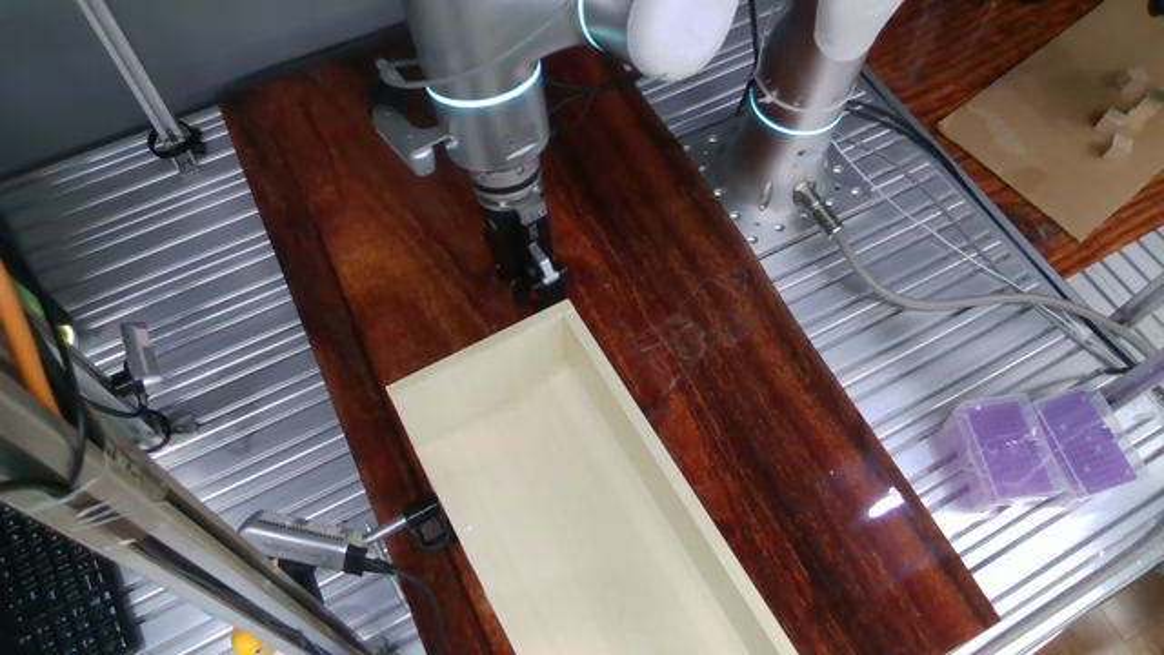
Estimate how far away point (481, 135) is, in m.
0.72
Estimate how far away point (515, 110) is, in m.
0.71
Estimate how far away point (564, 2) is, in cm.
65.6
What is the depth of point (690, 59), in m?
0.65
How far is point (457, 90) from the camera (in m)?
0.69
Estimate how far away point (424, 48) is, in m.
0.67
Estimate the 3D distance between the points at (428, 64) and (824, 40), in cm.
48.4
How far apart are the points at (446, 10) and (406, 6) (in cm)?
4.1
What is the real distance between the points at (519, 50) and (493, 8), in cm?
4.6
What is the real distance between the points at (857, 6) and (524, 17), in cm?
42.2
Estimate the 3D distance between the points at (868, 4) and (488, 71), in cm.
46.4
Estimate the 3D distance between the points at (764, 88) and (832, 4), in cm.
18.0
